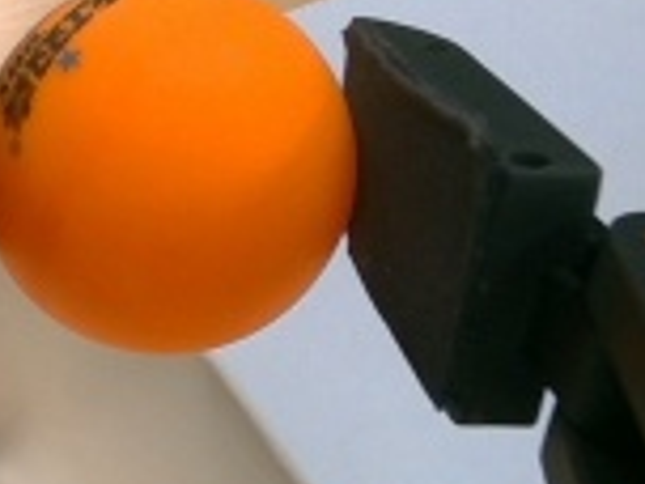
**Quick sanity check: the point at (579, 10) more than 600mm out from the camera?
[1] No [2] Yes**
1

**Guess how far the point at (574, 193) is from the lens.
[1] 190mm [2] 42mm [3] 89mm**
3

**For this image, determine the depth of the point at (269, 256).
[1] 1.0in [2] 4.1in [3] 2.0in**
2

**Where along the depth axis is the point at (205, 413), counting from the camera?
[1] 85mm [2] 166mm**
2

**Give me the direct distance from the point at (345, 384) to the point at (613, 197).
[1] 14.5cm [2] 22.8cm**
1

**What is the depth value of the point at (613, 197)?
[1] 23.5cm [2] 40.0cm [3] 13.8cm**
2

